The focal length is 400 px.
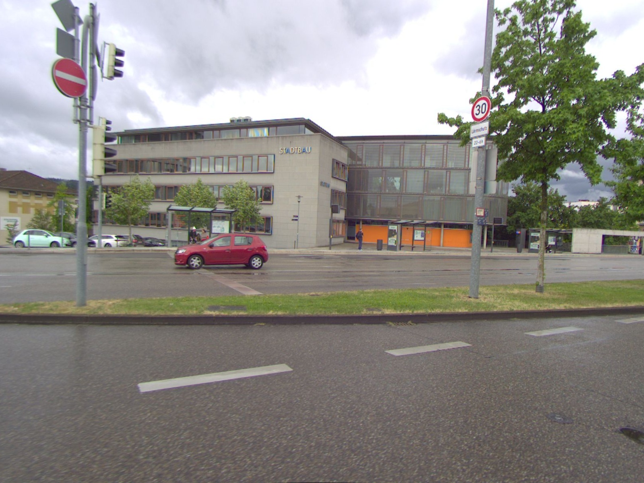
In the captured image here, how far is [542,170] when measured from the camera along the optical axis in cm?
1090

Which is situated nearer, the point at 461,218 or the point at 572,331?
the point at 572,331

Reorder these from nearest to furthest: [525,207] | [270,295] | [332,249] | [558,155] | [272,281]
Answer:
[270,295] < [558,155] < [272,281] < [332,249] < [525,207]

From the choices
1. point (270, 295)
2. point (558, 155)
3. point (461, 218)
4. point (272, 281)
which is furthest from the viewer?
point (461, 218)

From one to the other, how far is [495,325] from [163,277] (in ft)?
31.3

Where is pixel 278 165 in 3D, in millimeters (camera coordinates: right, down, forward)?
(-4639, -7775, 42444)

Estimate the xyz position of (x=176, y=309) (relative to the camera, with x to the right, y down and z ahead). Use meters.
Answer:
(-2.56, 1.15, 6.97)

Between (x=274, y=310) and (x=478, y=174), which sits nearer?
(x=274, y=310)

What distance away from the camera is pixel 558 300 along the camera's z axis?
366 inches

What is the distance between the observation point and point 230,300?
794cm

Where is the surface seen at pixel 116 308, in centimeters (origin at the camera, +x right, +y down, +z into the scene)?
(-351, 110, 678)

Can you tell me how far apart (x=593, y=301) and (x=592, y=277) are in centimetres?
772

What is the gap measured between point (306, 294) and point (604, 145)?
335 inches

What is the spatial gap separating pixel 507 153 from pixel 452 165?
1585 inches

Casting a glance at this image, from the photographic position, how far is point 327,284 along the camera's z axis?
12225 mm

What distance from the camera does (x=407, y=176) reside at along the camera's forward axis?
51.4 m

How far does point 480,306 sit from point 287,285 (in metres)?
5.43

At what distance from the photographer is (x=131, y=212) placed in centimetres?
2984

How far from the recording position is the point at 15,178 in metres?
65.7

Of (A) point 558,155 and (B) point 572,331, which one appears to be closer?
(B) point 572,331

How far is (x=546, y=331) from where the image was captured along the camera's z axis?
671 centimetres

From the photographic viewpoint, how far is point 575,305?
890 centimetres

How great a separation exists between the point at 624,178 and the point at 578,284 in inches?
178
